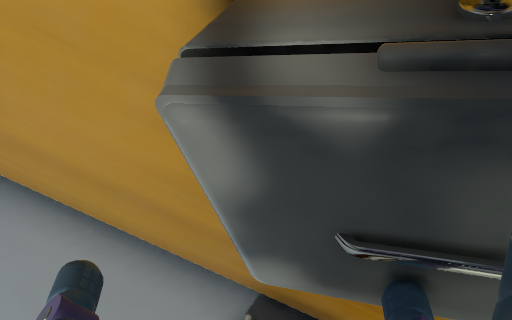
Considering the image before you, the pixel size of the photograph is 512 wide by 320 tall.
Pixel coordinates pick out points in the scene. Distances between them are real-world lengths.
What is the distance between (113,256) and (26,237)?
94mm

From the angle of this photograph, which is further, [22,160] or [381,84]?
[22,160]

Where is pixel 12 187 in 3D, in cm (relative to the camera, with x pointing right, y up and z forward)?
(-27.9, -3.1, 50.7)

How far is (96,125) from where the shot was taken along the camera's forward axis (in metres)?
0.357

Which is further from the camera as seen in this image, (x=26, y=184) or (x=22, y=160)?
(x=26, y=184)

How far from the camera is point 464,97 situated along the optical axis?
0.134 metres

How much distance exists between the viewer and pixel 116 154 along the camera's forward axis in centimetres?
38.1

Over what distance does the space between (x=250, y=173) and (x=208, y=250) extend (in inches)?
11.64

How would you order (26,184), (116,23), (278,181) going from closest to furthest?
(278,181) < (116,23) < (26,184)

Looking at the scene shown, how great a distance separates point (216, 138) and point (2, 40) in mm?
227

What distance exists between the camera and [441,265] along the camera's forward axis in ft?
0.603

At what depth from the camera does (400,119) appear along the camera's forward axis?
0.468 feet

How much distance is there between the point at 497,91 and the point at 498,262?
0.080 m

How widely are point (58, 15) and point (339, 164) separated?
0.213m

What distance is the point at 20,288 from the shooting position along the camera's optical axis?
0.455 metres

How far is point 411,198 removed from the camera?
16.8 centimetres

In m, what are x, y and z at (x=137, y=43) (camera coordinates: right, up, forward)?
(-0.073, 0.072, 0.275)

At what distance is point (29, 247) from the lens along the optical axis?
1.569 feet

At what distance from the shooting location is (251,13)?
20.5cm

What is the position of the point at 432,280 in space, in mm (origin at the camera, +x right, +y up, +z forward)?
(84, -57, 212)

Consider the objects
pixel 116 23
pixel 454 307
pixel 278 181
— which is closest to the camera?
pixel 278 181

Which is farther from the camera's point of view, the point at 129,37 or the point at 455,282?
the point at 129,37

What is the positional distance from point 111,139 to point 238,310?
0.258 m
